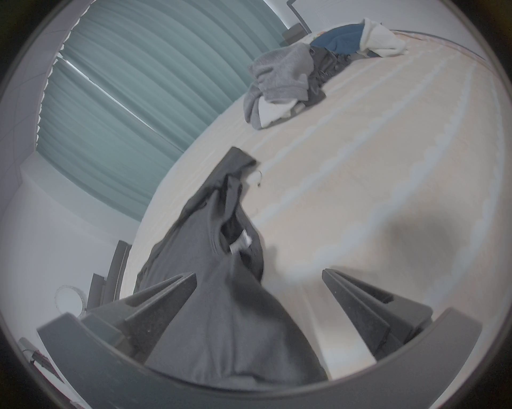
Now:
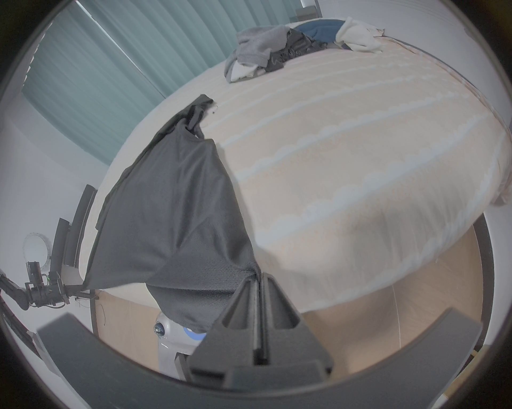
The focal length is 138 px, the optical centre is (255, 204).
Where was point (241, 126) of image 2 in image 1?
[337, 226]
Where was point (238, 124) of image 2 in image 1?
[327, 219]
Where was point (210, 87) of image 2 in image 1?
[233, 138]
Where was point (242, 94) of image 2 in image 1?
[293, 147]
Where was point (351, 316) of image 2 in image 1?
out of view
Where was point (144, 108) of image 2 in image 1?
[164, 164]
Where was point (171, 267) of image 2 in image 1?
out of view
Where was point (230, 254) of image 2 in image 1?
out of view
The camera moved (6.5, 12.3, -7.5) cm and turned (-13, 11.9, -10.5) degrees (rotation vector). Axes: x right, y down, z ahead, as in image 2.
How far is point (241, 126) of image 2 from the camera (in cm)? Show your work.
In image 1: (337, 226)
Lens distortion: too large to triangulate
Estimated depth ≈ 19.4 cm
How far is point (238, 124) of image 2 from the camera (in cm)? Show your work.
In image 1: (327, 219)
Lens distortion: too large to triangulate
Estimated depth ≈ 20.0 cm
